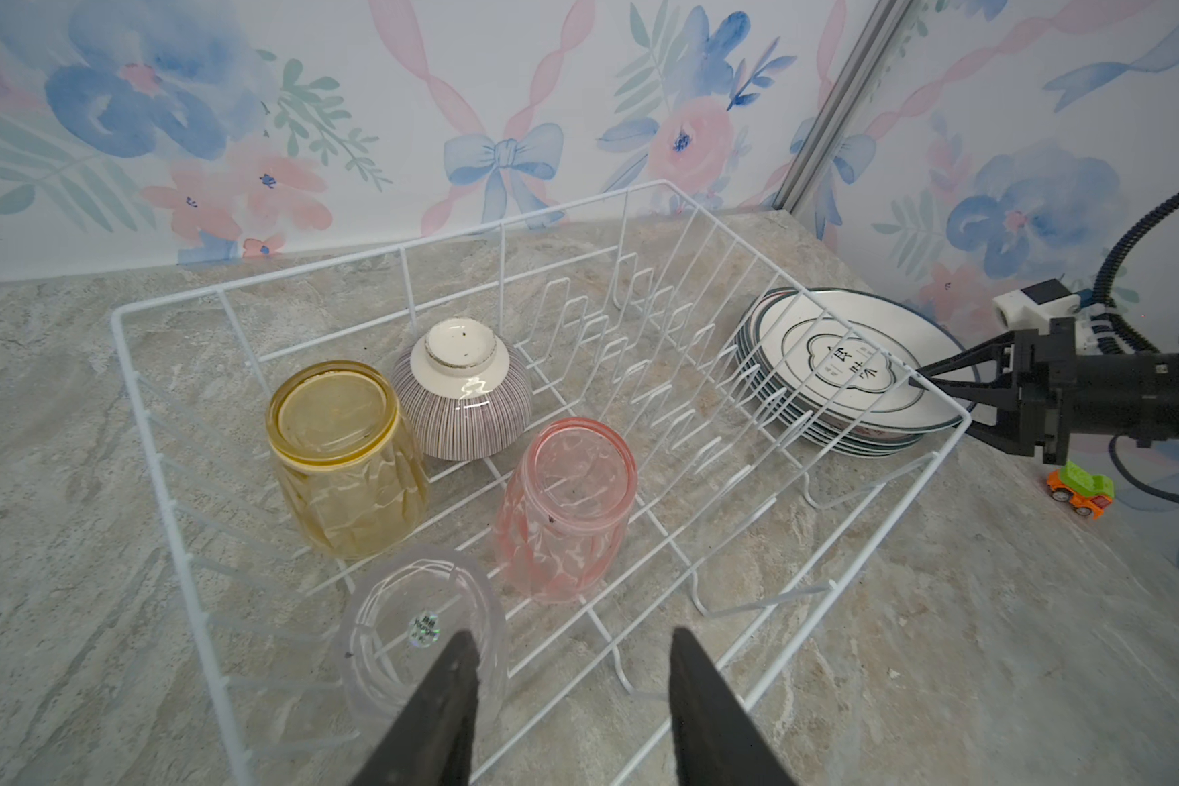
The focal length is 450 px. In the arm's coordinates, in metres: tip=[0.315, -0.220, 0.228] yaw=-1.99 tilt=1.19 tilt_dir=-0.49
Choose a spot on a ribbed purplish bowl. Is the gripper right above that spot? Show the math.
Ribbed purplish bowl: pixel (461, 392)
Where the gripper would land: (501, 758)
Error right in the picture ≈ -0.049 m
Error up in the picture ≈ 0.181 m
Picture right, in the arm's axes = (cos(yaw), sin(yaw)) = (cos(-1.99), sin(-1.99)) = (-0.407, -0.913)
Picture up, in the arm's axes = (-sin(yaw), cos(yaw)) = (0.913, -0.407)
Move = error right × picture right + error up × picture up = -0.049 × (-0.407, -0.913) + 0.181 × (0.913, -0.407) = (0.185, -0.029) m
Target = tip + move = (0.315, -0.220) + (0.185, -0.029) = (0.500, -0.249) m
Length of the move = √(0.185² + (-0.029)²) = 0.187 m
Lined up (within 0.02 m)? 0.187 ≥ 0.02, so no
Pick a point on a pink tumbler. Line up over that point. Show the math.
Pink tumbler: pixel (567, 511)
Where the gripper would land: (501, 758)
Error right in the picture ≈ 0.018 m
Error up in the picture ≈ 0.085 m
Picture right, in the arm's axes = (cos(yaw), sin(yaw)) = (cos(-1.99), sin(-1.99)) = (-0.407, -0.913)
Picture up, in the arm's axes = (-sin(yaw), cos(yaw)) = (0.913, -0.407)
Move = error right × picture right + error up × picture up = 0.018 × (-0.407, -0.913) + 0.085 × (0.913, -0.407) = (0.070, -0.051) m
Target = tip + move = (0.315, -0.220) + (0.070, -0.051) = (0.385, -0.271) m
Length of the move = √(0.070² + (-0.051)²) = 0.087 m
Lined up to begin with (within 0.02 m)? 0.087 ≥ 0.02, so no
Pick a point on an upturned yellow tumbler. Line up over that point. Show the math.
Upturned yellow tumbler: pixel (347, 461)
Where the gripper would land: (501, 758)
Error right in the picture ≈ -0.092 m
Error up in the picture ≈ 0.101 m
Picture right, in the arm's axes = (cos(yaw), sin(yaw)) = (cos(-1.99), sin(-1.99)) = (-0.407, -0.913)
Picture up, in the arm's axes = (-sin(yaw), cos(yaw)) = (0.913, -0.407)
Move = error right × picture right + error up × picture up = -0.092 × (-0.407, -0.913) + 0.101 × (0.913, -0.407) = (0.130, 0.043) m
Target = tip + move = (0.315, -0.220) + (0.130, 0.043) = (0.445, -0.177) m
Length of the move = √(0.130² + 0.043²) = 0.137 m
Lined up to begin with (within 0.02 m)? 0.137 ≥ 0.02, so no
